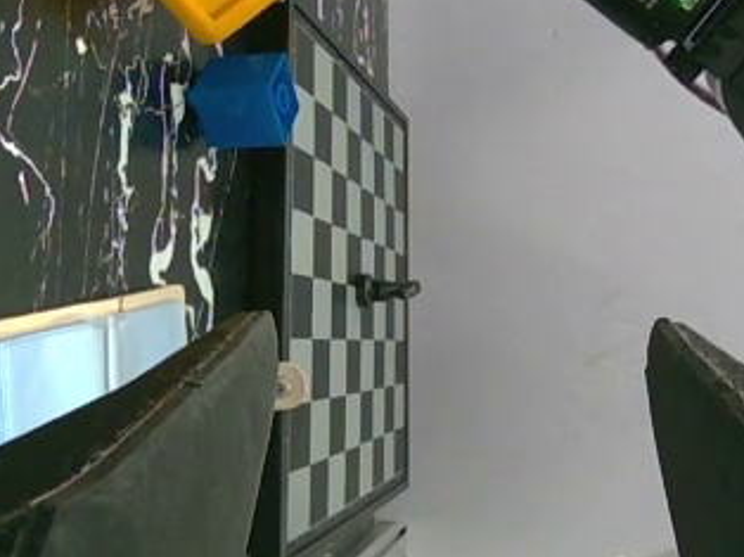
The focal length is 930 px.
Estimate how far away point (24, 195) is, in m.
0.306
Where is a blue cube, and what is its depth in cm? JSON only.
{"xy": [242, 98], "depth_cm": 42.4}
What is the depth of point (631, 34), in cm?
39.5
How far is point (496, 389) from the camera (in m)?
0.827
